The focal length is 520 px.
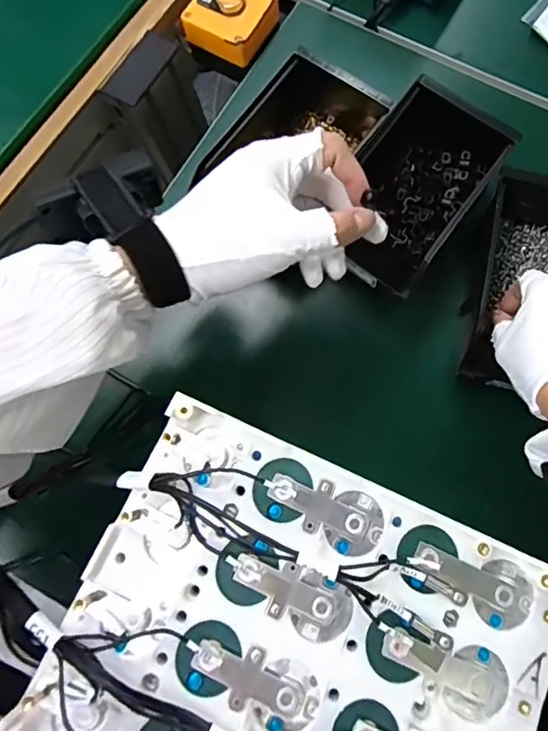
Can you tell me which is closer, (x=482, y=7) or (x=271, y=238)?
(x=271, y=238)

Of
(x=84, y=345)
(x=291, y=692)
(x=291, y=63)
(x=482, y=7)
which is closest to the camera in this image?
(x=84, y=345)

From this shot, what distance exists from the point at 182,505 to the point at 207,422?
0.044 meters

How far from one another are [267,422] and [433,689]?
0.771 ft

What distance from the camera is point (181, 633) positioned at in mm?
294

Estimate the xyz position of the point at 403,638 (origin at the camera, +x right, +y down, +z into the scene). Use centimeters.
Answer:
(6.8, 13.4, 28.0)

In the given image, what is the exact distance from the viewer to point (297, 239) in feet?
0.903

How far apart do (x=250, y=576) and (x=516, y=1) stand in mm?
621

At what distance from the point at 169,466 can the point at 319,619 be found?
0.111 m

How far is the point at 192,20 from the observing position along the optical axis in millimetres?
486

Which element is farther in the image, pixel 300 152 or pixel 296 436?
pixel 296 436

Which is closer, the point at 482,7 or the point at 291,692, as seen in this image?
the point at 291,692

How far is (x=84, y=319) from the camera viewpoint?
0.255m

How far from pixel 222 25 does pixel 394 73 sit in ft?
0.601

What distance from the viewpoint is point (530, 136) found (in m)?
0.492

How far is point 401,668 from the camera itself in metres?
0.282

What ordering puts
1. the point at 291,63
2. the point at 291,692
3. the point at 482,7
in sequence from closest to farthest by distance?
the point at 291,692 < the point at 291,63 < the point at 482,7

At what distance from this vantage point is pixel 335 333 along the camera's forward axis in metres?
0.464

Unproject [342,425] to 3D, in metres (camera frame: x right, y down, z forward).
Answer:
(0.062, 0.048, 0.458)

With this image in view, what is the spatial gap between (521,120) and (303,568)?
47.9cm

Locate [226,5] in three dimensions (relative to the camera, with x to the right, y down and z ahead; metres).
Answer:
(-0.048, -0.360, 0.480)

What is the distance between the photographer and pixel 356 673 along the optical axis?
285mm

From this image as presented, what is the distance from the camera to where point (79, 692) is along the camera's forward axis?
295 millimetres
